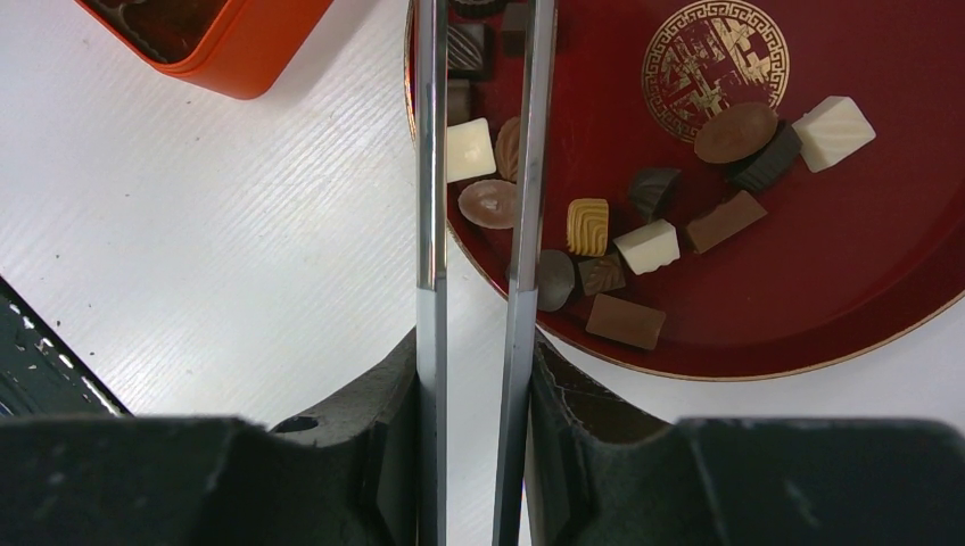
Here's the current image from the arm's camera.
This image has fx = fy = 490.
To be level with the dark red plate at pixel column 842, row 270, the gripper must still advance 0.08 meters.
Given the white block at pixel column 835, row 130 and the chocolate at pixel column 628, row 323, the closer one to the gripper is the chocolate.
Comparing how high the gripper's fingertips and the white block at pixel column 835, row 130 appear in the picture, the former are lower.
